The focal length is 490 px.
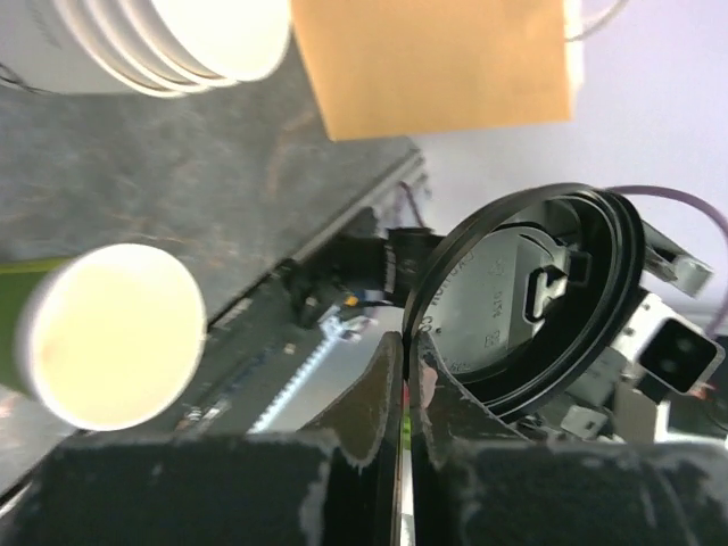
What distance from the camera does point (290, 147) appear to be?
52.4 centimetres

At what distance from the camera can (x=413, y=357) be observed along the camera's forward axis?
11.4 centimetres

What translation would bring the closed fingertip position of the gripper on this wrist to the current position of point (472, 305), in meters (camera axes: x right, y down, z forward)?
(0.023, -0.008, 0.010)

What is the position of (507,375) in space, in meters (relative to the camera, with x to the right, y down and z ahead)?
(0.054, 0.038, 0.179)

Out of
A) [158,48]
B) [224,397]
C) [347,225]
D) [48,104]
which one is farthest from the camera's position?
[347,225]

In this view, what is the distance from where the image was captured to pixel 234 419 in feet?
1.526

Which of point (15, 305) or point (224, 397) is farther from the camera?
point (224, 397)

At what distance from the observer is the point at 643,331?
1.053 feet

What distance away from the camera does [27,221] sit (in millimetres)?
313

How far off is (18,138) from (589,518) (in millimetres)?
364

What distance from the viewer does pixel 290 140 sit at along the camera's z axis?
523mm

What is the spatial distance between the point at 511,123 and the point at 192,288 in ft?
1.131

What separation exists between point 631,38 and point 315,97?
1.377 ft

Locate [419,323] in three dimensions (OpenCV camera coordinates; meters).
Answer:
(0.015, 0.014, 0.135)

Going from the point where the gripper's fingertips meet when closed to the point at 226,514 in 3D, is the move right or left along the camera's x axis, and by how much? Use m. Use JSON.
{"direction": "left", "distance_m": 0.021}

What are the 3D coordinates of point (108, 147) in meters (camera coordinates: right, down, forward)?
(-0.174, -0.086, 0.354)

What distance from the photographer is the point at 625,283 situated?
168mm

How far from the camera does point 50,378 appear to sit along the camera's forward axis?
22.0 cm

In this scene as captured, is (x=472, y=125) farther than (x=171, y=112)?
Yes

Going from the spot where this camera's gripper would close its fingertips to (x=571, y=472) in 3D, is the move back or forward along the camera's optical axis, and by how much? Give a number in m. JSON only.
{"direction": "back", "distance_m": 0.118}

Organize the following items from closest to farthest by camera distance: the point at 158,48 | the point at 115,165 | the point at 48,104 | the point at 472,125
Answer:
the point at 158,48 → the point at 48,104 → the point at 115,165 → the point at 472,125

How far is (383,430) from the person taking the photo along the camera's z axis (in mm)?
75

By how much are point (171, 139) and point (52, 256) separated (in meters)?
0.126

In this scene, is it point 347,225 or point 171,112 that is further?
point 347,225

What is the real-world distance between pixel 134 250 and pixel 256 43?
11.5 cm

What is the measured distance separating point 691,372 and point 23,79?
1.436 ft

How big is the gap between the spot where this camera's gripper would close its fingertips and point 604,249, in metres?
0.077
